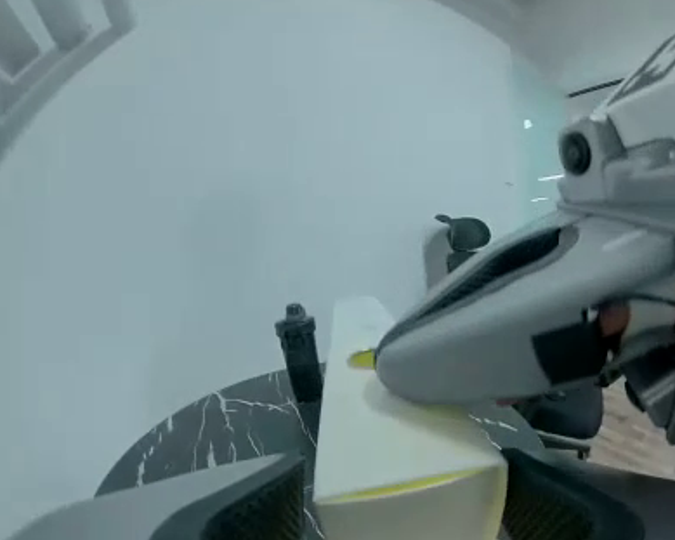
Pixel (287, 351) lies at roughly 22 inches from the camera.
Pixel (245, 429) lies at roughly 19 inches from the camera.
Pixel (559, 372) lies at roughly 2 inches from the camera.
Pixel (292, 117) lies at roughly 39 inches from the camera.
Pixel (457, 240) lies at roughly 43 inches from the camera.
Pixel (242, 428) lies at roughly 20 inches from the camera.
